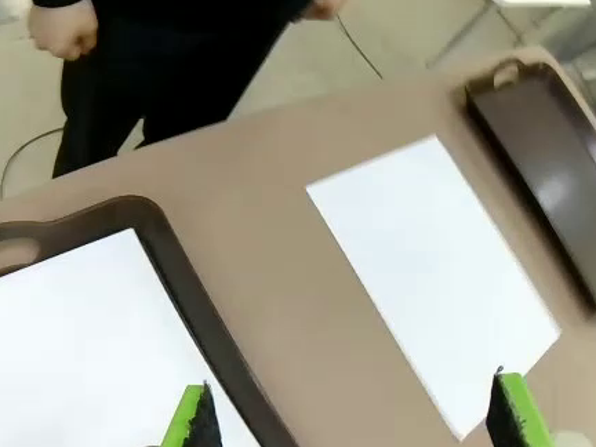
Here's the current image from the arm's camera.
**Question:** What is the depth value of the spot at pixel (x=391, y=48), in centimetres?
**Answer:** 214.6

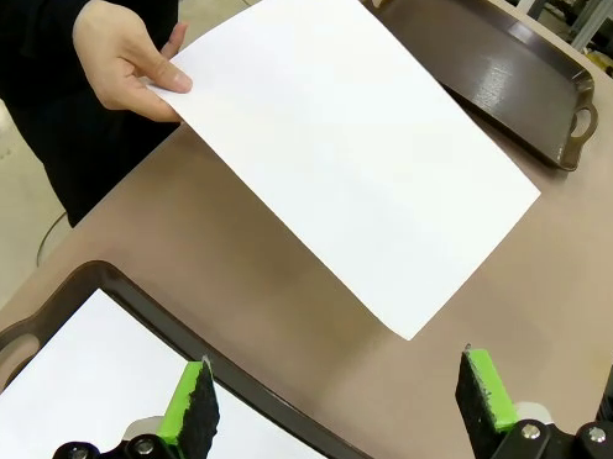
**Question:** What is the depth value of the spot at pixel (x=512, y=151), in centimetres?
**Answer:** 56.6

